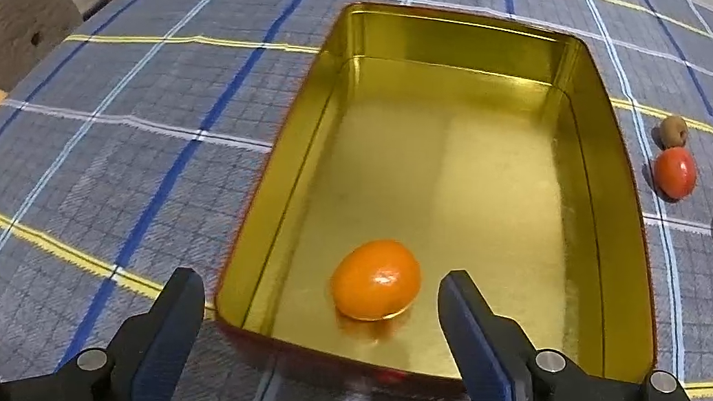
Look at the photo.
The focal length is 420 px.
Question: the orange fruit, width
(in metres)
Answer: 0.039 m.

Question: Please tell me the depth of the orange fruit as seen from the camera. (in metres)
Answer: 0.168 m.

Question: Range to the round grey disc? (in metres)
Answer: 1.188 m.

